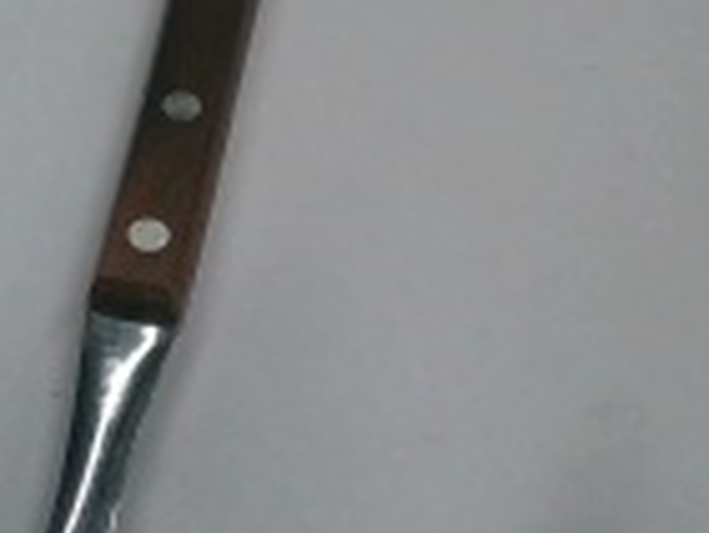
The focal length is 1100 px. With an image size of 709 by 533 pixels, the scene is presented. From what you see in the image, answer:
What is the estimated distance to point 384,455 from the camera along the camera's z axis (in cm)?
14.7

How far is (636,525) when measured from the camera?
0.15m

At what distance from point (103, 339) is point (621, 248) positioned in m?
0.08

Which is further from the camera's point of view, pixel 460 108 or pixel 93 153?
pixel 460 108

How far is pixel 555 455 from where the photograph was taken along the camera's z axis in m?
0.15

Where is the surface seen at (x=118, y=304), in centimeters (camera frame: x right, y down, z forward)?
(-3.2, 0.5, 14.6)

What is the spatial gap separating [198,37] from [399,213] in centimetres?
4.3

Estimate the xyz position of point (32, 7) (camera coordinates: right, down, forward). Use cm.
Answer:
(-5.8, -4.6, 19.3)

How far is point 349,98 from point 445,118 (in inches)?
0.65

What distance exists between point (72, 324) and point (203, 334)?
19mm

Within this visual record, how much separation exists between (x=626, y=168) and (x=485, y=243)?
0.107 ft

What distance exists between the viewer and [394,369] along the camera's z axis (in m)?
0.16

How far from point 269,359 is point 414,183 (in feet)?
0.14

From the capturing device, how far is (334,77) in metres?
0.20

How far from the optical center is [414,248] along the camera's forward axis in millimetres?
172

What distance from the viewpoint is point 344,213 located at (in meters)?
0.17

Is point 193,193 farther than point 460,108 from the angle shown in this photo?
No

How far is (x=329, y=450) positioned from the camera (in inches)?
5.73

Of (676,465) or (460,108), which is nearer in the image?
(676,465)

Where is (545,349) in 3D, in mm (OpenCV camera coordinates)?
(27, 12, 164)

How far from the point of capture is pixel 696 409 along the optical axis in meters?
0.16
